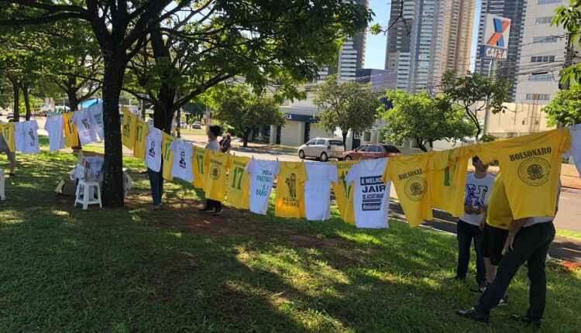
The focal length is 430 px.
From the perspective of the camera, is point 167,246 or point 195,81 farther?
point 195,81

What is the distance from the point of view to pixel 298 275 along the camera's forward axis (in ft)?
17.2

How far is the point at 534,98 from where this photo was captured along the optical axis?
5128 cm

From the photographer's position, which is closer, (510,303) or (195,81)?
(510,303)

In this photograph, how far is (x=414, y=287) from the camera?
5.06 meters

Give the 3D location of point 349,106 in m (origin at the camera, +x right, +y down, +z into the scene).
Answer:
(4.50, -4.56, 32.81)

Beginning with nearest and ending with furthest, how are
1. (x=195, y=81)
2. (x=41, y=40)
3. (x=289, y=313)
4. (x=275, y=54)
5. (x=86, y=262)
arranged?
(x=289, y=313) < (x=86, y=262) < (x=275, y=54) < (x=195, y=81) < (x=41, y=40)

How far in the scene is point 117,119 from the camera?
8.16 meters

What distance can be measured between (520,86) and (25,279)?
2323 inches

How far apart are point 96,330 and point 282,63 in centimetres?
675

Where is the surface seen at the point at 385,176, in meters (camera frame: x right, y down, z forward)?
(1.15, 0.13, 5.23)

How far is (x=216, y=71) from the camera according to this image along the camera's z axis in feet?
31.7

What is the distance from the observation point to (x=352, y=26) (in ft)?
26.0

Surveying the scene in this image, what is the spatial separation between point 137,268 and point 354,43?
1166 centimetres

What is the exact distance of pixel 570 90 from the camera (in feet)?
61.1

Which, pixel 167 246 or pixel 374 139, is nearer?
pixel 167 246

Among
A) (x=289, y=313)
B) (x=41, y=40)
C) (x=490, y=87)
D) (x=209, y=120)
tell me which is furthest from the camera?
(x=209, y=120)

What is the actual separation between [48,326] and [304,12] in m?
5.27

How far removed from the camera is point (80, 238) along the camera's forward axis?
6074mm

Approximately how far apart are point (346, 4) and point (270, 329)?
5197 millimetres

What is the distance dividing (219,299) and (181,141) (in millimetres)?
3797

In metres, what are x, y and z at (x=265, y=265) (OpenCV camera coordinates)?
(-0.32, 1.26, 5.52)

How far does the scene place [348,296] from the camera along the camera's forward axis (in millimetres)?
4637
